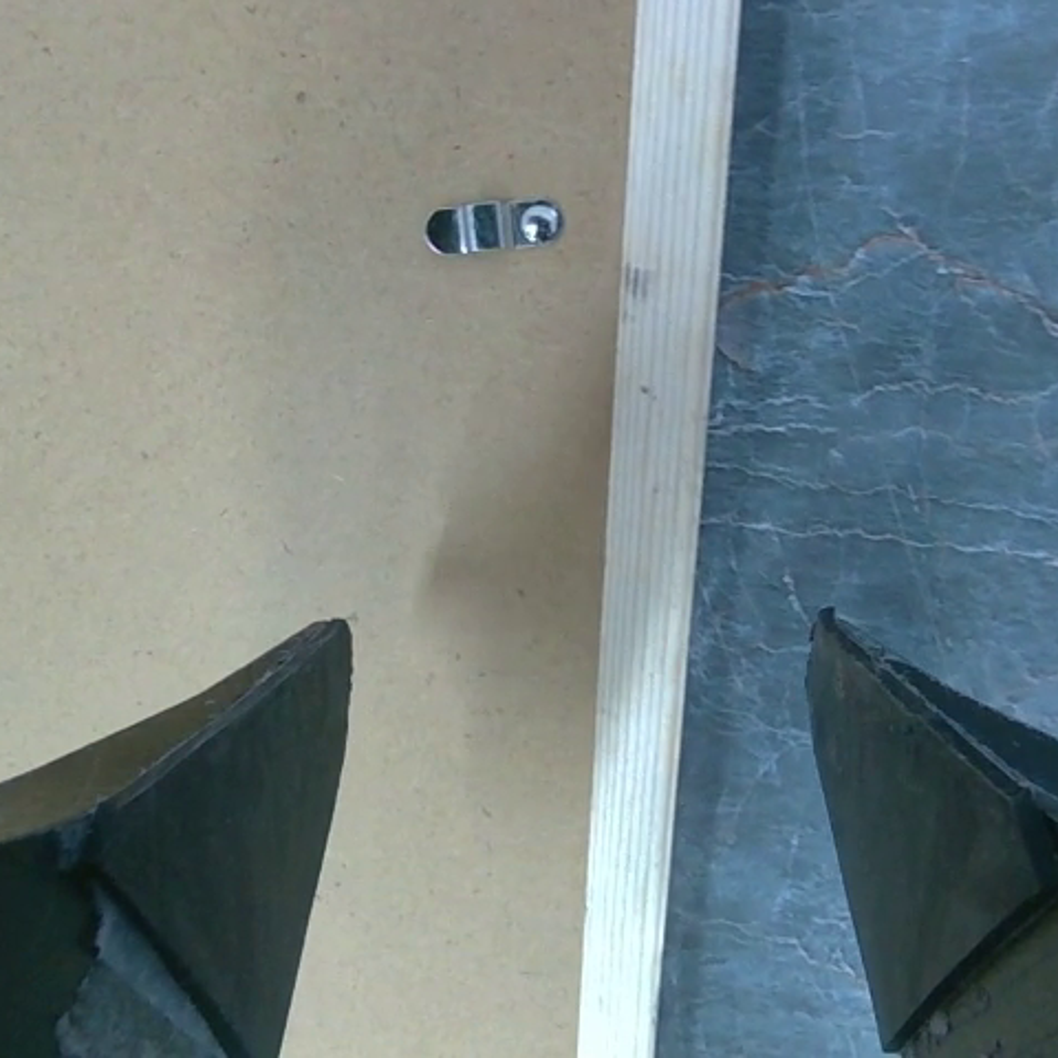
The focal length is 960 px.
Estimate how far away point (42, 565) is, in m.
0.19
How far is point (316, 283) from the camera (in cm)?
17.5
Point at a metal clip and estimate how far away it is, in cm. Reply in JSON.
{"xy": [486, 225], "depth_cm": 16.5}
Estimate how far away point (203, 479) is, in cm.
18.6
